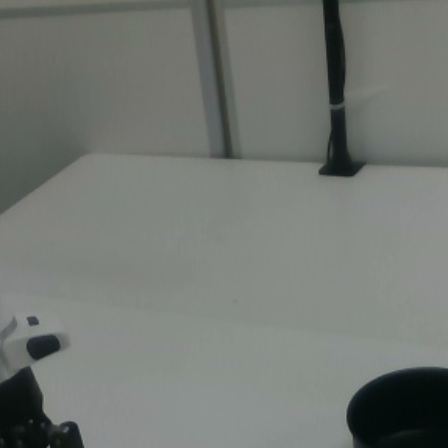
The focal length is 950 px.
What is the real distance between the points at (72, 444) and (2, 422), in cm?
7.7
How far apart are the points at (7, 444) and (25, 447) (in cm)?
3.1
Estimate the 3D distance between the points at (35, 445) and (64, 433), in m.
0.044
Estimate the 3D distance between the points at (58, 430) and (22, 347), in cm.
9.8
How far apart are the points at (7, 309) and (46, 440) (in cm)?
15.2
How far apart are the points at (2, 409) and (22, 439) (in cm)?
5.0
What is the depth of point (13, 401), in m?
0.951
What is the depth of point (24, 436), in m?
0.988
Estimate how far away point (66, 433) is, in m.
0.969
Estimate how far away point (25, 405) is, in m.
0.962
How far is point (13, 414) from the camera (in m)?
0.956
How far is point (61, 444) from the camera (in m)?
0.966
